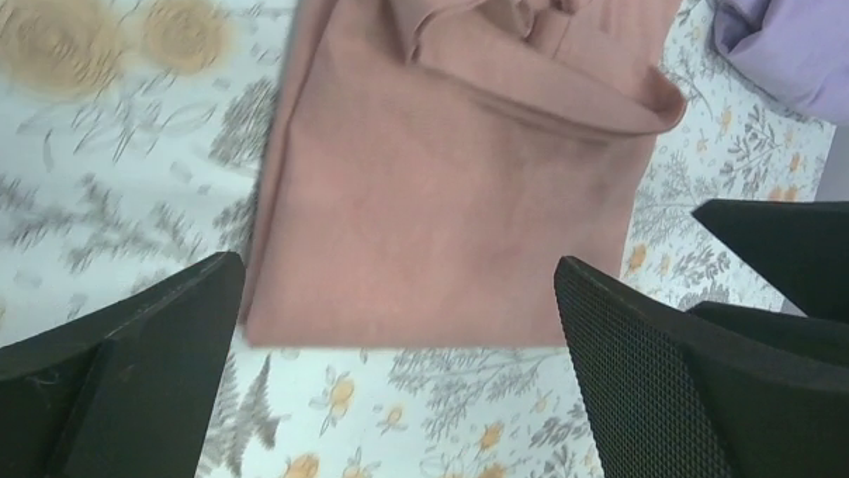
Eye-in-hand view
The pink cloth at pixel <477, 103> is the target; the vertical direction the lavender shirt at pixel <786, 26> needs to travel in the image is down.
The gripper lines up with the lavender shirt at pixel <786, 26> by moving to the right.
With respect to the pink cloth at pixel <477, 103>, the lavender shirt at pixel <786, 26> is positioned to the right in the frame.
